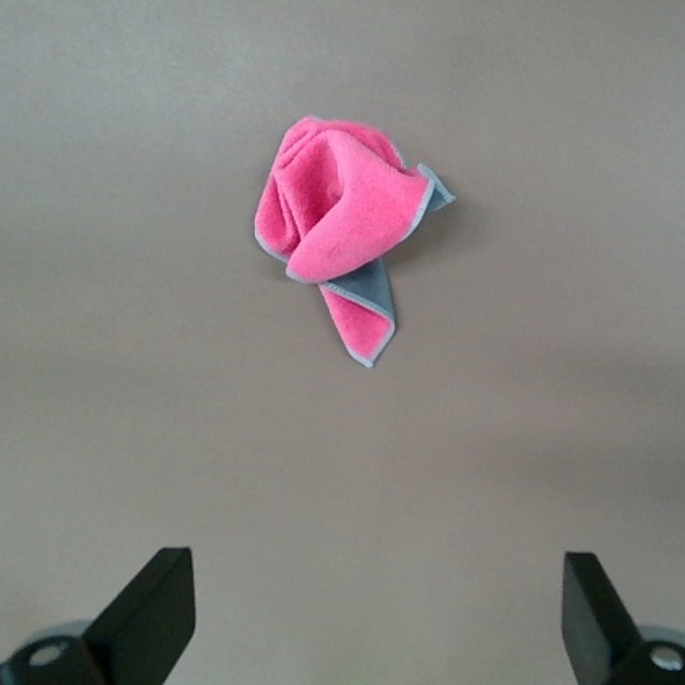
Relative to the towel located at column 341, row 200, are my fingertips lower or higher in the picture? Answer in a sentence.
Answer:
In the picture, the fingertips appear lower than the towel located at column 341, row 200.
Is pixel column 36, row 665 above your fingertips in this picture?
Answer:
No.
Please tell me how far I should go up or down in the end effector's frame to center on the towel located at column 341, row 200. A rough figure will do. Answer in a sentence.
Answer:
You'd move 5 inches up.
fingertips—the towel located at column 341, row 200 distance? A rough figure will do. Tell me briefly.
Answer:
My estimate: 13 inches.
